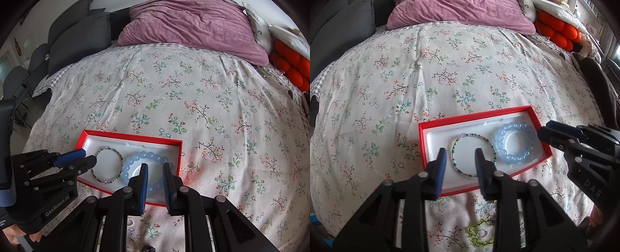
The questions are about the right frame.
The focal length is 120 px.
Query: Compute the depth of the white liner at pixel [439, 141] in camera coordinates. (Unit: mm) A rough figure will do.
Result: 154mm
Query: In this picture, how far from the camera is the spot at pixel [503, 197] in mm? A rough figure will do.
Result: 54mm
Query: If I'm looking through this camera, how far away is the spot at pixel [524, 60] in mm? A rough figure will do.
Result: 321mm
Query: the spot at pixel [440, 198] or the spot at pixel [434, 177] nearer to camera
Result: the spot at pixel [434, 177]
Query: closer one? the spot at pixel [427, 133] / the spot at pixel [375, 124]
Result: the spot at pixel [427, 133]
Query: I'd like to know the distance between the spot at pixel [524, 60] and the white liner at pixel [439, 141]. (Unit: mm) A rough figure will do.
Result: 378mm
